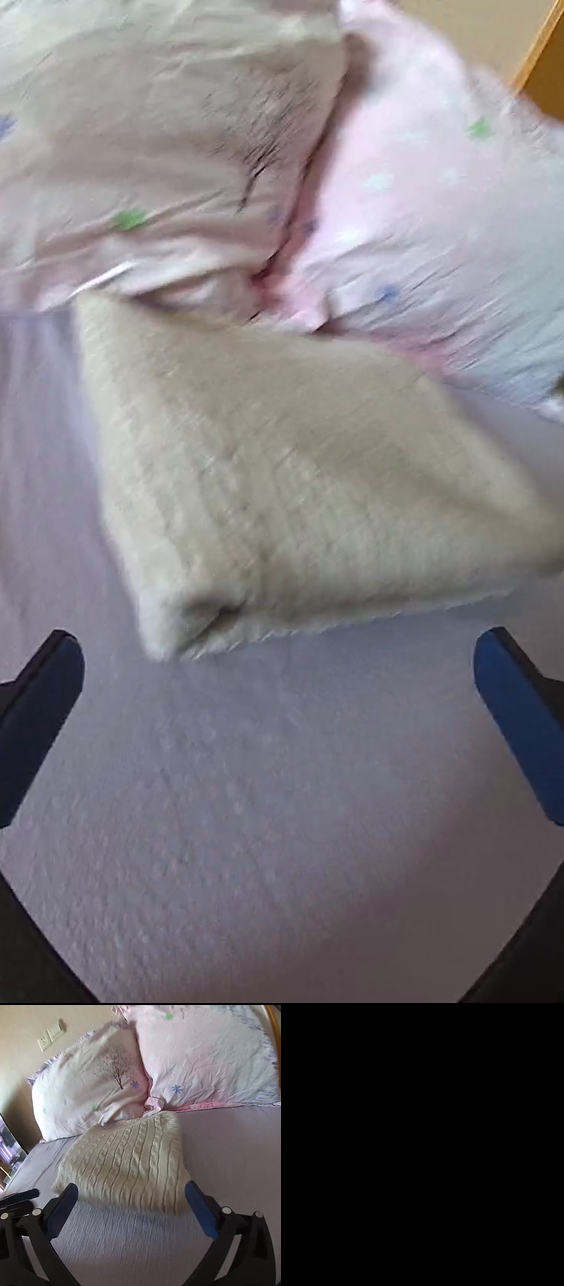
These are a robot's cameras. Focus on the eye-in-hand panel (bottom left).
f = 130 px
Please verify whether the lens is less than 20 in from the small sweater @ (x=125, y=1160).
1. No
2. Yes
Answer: 2
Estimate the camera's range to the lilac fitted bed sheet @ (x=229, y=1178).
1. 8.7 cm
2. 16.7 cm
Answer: 2
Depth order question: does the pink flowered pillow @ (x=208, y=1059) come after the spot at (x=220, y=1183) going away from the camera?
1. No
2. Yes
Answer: 2
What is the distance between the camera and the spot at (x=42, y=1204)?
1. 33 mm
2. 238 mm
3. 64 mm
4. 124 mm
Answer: 2
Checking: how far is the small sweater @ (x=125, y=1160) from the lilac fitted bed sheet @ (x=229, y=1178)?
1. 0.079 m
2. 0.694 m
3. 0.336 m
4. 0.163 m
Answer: 4
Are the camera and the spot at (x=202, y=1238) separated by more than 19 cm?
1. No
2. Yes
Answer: 1
